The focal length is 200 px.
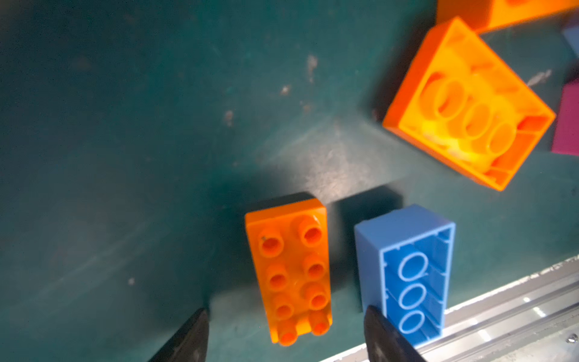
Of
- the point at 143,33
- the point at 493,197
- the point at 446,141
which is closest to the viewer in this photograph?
the point at 143,33

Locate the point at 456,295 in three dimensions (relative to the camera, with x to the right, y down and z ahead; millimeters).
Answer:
(111, 60, 131)

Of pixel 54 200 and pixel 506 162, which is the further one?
pixel 506 162

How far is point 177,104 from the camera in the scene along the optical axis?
0.064m

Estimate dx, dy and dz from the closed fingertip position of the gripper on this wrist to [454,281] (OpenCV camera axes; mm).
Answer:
(106, -2, 32)

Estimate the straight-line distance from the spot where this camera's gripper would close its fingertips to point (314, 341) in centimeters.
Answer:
4.1

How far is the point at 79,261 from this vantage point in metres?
0.075

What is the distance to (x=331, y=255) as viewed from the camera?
99 millimetres

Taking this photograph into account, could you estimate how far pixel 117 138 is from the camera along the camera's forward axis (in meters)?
0.064

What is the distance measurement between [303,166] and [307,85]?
0.027 metres

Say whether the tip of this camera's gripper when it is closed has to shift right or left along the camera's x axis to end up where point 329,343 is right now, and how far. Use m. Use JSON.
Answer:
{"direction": "right", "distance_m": 0.027}

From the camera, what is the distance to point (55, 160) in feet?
0.206

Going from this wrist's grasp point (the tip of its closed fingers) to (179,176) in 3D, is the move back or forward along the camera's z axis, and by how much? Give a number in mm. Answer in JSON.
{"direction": "back", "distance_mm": 22}

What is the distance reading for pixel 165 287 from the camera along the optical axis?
0.086m

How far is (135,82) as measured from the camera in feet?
0.197

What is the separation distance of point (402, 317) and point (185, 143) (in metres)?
0.109

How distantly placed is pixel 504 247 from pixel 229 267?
162 mm

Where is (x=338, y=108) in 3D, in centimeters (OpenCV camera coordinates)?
(1.9, -3.1, 7.5)

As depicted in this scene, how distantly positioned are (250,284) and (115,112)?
0.261 ft

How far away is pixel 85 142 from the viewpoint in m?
0.063

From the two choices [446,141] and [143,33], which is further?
[446,141]

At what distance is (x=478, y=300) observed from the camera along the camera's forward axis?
0.455ft

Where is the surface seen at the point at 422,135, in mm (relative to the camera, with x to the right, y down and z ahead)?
(51, -22, 76)

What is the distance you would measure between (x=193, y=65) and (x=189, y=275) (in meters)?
0.074

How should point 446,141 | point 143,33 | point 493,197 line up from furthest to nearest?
point 493,197 → point 446,141 → point 143,33

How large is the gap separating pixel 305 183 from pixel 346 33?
1.96 inches

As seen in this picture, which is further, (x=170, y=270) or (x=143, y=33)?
(x=170, y=270)
